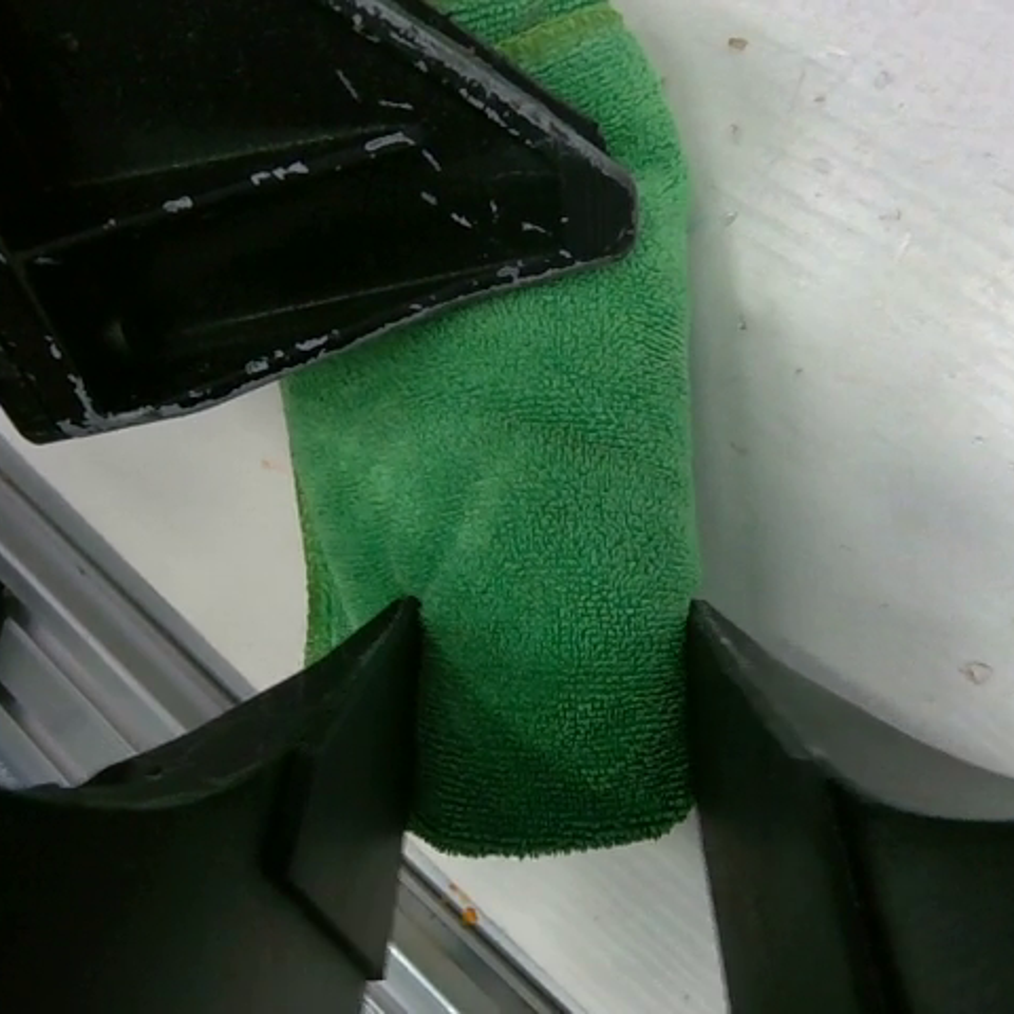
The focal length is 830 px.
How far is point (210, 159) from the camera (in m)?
0.096
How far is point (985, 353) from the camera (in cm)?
14.1
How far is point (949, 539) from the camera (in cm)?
14.6
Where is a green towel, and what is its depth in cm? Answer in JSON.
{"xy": [493, 455], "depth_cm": 12.8}
